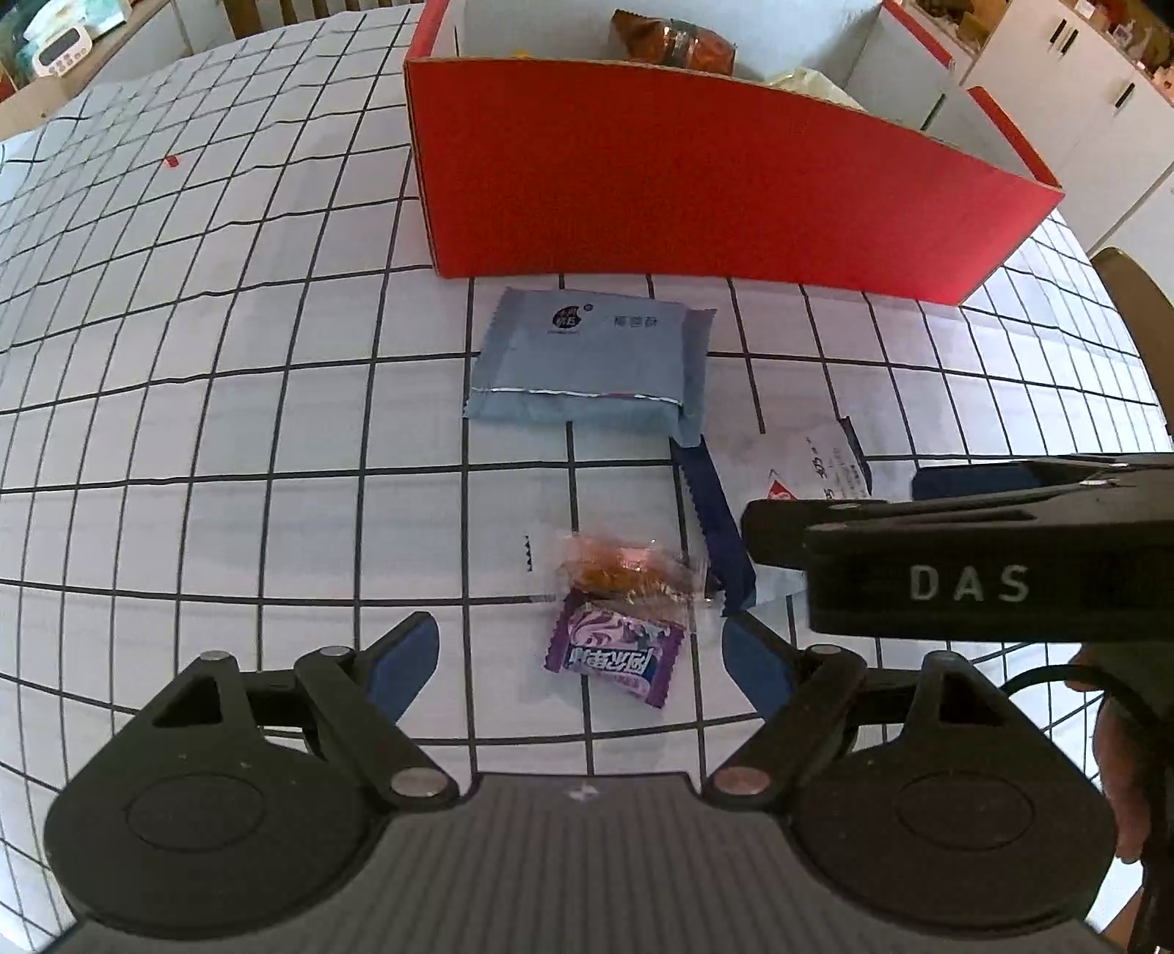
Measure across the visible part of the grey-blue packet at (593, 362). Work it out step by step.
True size ≈ 8.4 cm
Edge pixels: (481, 348), (705, 377)
Size in the image = √((705 − 481)² + (377 − 348)²) = 226 px
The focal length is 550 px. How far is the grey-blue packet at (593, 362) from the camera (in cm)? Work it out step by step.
Depth = focal length × true size ÷ size in the image = 550 × 8.4 ÷ 226 = 20.4 cm
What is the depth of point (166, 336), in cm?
19.8
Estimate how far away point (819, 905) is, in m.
0.038
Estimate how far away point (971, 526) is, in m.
0.076
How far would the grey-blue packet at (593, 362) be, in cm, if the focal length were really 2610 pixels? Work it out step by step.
Depth = focal length × true size ÷ size in the image = 2610 × 8.4 ÷ 226 = 97.0 cm
